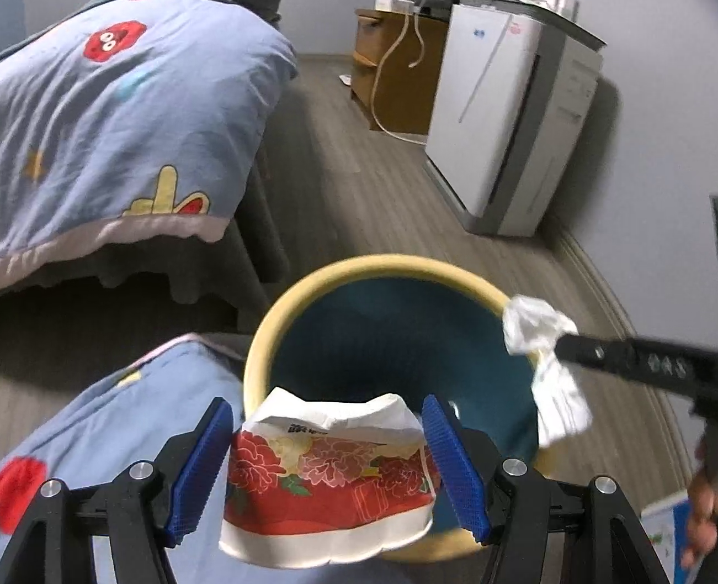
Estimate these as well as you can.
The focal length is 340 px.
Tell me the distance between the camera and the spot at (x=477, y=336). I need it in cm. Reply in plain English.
Depth: 33.6 centimeters.
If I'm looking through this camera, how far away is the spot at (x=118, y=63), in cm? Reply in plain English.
The depth is 21.1 centimeters.
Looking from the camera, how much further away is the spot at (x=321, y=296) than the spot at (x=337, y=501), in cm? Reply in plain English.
My estimate is 18.9 centimeters.
